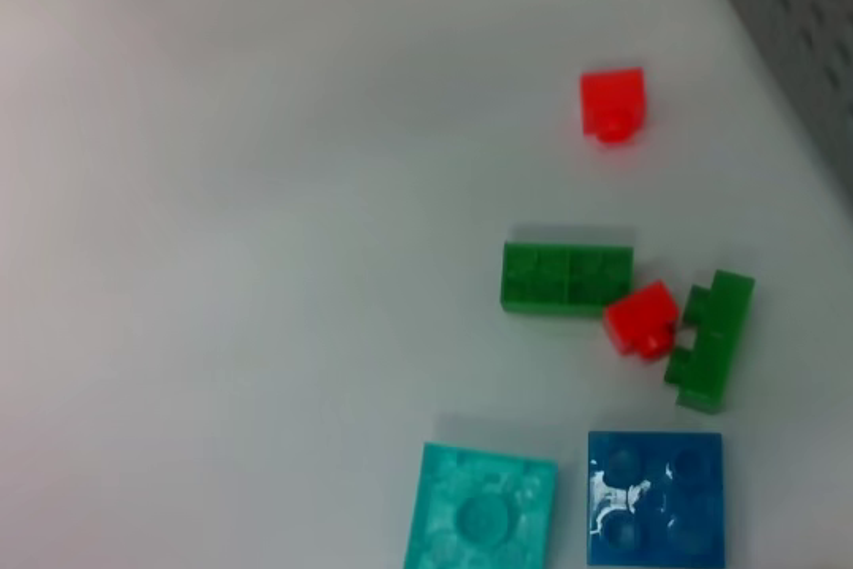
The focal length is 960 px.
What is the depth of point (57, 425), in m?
0.244
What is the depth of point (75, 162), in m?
0.261
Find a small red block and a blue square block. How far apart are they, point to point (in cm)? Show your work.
Small red block: pixel (614, 103), depth ≈ 24.1 cm
Blue square block: pixel (657, 515), depth ≈ 21.9 cm
Difference in the image plane ≈ 10.0 cm
Depth difference = 24.1 - 21.9 = 2.2 cm
Straight-line distance = √(difference in the image plane² + depth difference²) = √(10.0² + 2.2²) = 10.2 cm
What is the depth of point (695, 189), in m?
0.247
